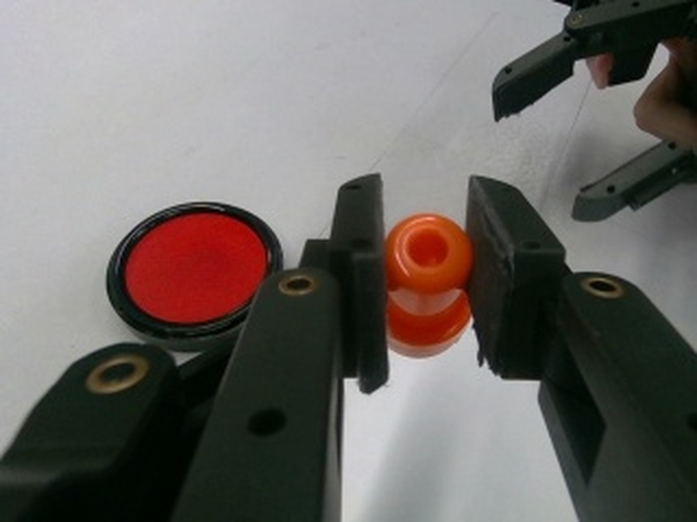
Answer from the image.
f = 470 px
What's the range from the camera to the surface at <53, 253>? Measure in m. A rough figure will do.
0.21 metres

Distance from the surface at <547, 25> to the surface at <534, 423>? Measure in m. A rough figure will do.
0.34 metres

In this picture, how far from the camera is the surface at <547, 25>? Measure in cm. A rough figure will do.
38 centimetres

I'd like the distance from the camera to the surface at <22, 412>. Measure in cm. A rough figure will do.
17 centimetres

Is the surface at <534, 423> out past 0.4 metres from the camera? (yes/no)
No

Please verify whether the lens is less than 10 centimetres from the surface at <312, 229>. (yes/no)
No

